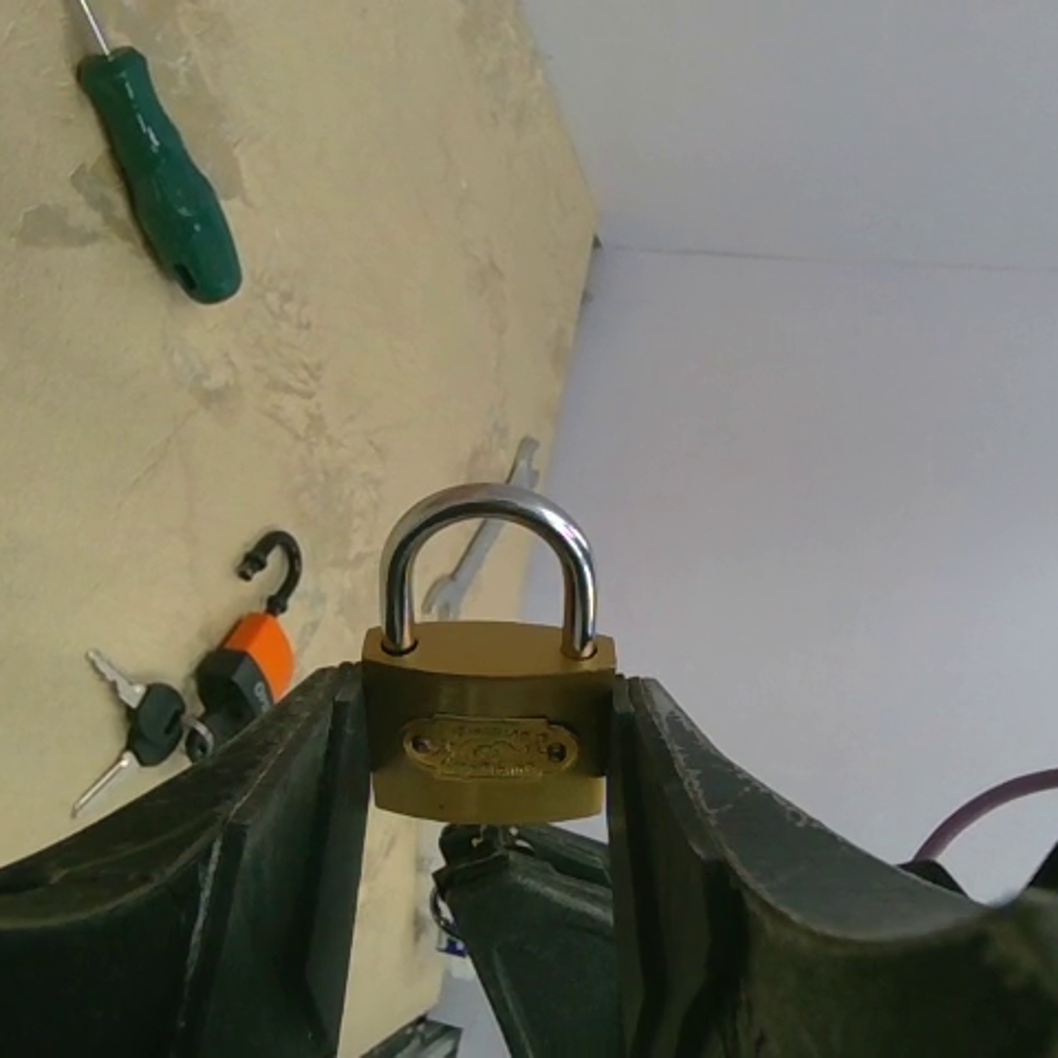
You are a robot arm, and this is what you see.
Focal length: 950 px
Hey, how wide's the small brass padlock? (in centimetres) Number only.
3.5
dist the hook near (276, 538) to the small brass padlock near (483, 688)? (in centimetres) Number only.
33.4
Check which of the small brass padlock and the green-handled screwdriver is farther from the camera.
green-handled screwdriver
